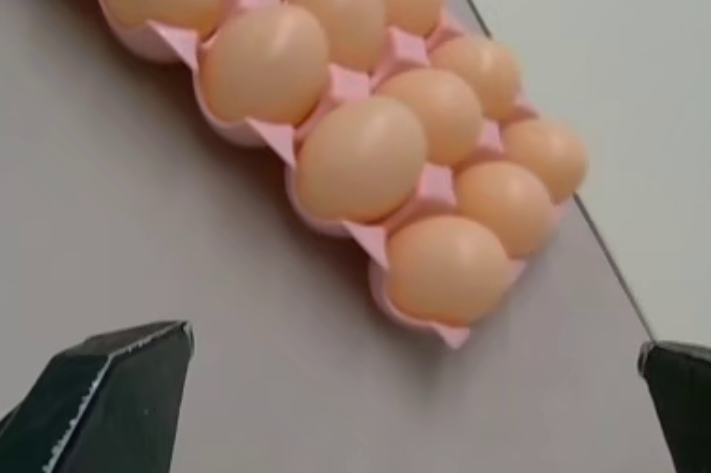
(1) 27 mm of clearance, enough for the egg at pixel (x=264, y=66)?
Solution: nope
